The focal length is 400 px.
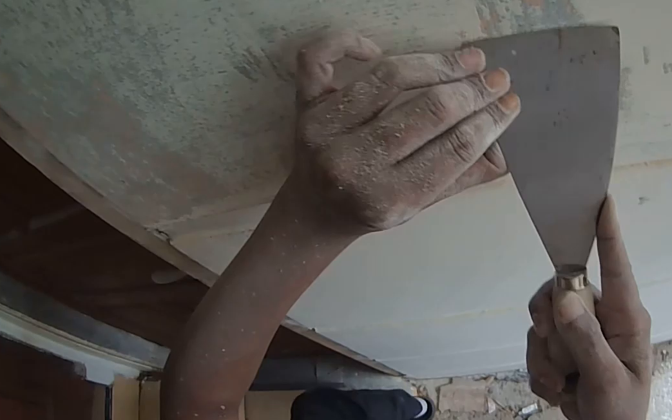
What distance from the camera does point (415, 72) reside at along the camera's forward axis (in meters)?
0.146

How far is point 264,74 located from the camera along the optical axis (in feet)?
0.594

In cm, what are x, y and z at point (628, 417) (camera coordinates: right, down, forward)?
(14.8, 11.1, 14.4)

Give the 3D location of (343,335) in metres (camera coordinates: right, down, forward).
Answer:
(0.008, 0.212, 0.651)

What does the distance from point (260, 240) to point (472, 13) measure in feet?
0.551

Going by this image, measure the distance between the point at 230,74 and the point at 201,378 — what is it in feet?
0.698

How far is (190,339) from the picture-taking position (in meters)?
0.266

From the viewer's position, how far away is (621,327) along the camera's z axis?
0.159 meters

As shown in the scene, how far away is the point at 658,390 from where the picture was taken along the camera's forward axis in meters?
0.969

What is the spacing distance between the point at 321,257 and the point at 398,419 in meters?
0.798

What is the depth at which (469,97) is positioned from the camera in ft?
0.480

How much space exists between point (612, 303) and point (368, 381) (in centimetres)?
120.7

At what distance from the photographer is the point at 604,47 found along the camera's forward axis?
0.442ft

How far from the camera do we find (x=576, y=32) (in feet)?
0.454

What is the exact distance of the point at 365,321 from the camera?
598 mm

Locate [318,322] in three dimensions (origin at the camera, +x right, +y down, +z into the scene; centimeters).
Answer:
(-3.1, 17.3, 59.8)
